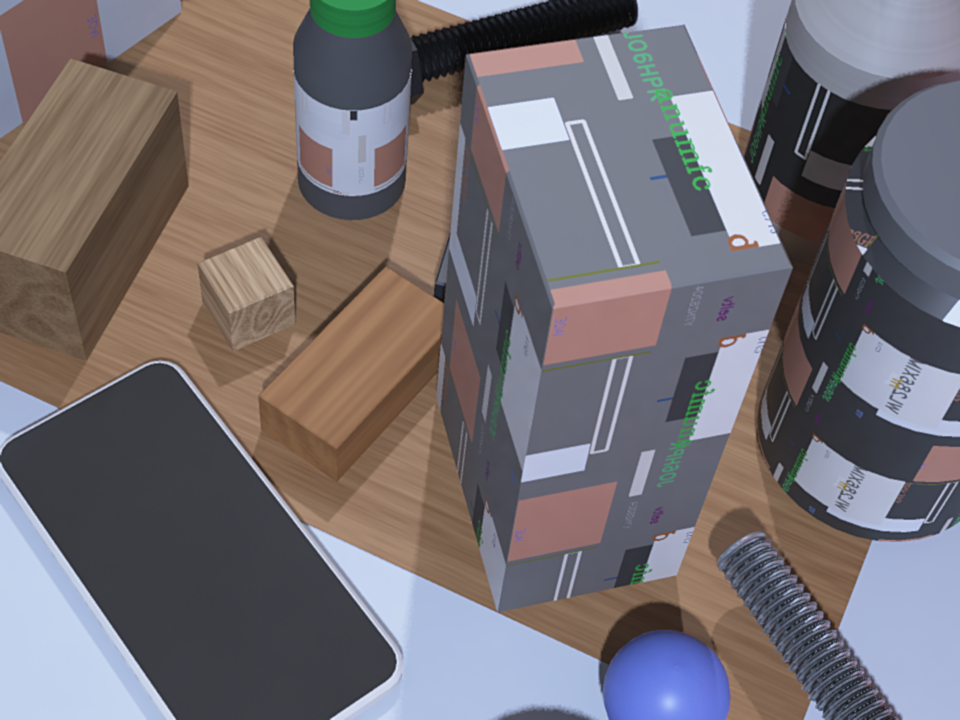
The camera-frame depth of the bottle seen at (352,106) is 58.3 centimeters.
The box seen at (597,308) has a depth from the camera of 40.8 centimeters.
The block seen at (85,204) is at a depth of 56.5 centimeters.
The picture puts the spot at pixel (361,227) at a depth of 63.5 centimeters.
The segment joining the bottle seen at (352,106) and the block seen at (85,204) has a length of 9.9 centimeters.
